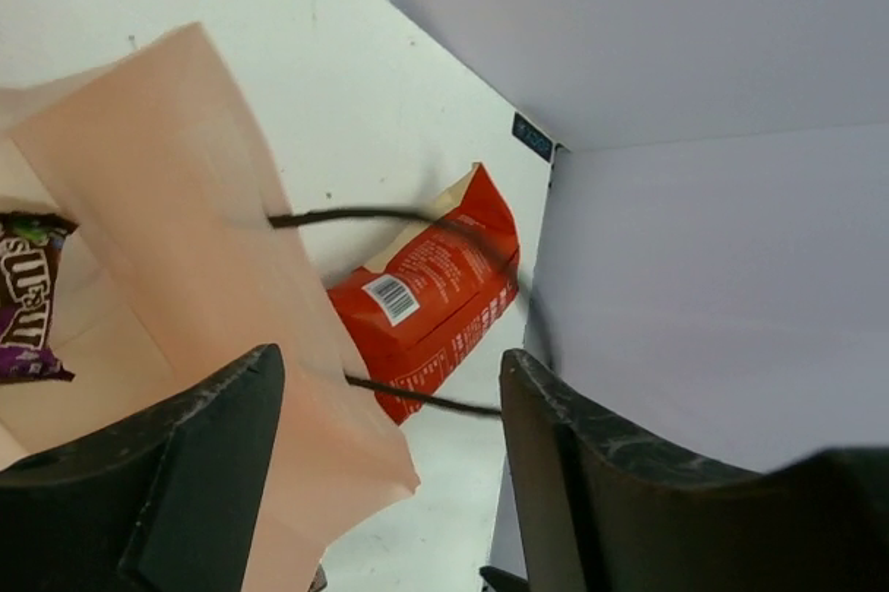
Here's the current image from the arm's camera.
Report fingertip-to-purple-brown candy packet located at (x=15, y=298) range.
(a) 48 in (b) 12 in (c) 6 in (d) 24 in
(b) 12 in

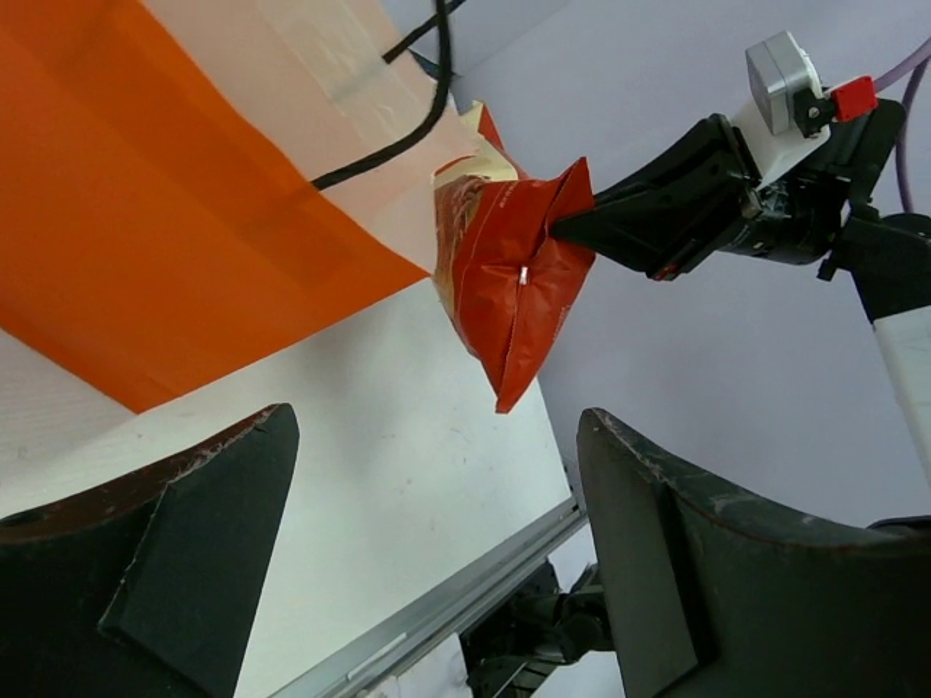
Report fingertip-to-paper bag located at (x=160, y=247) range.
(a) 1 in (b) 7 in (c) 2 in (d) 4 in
(b) 7 in

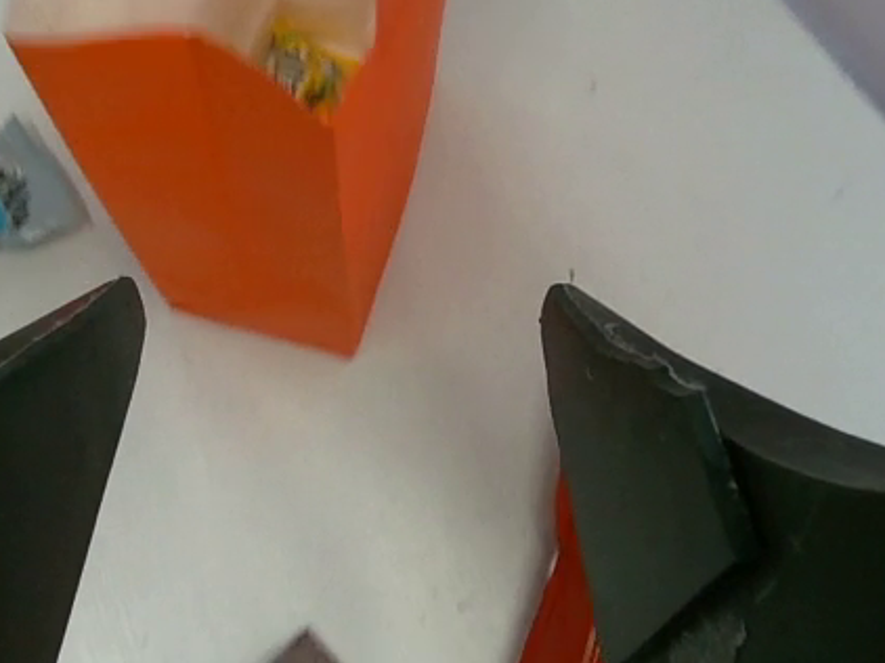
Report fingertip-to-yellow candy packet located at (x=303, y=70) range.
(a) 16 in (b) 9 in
(a) 16 in

